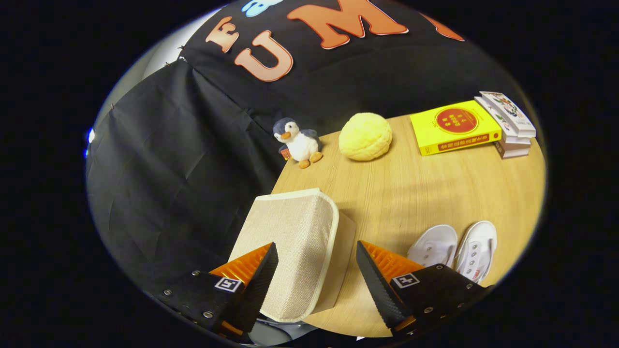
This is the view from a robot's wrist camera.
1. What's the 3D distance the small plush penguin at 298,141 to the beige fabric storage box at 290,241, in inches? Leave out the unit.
17.7
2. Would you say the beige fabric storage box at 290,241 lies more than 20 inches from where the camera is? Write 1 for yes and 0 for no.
0
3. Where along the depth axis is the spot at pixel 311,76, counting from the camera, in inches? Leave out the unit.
21.5
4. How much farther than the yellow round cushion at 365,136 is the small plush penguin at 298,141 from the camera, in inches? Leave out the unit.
6.6
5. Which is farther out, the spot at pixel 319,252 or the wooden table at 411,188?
wooden table at 411,188
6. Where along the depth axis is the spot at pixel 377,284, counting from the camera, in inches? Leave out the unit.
3.0
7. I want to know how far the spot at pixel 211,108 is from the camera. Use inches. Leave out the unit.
28.4
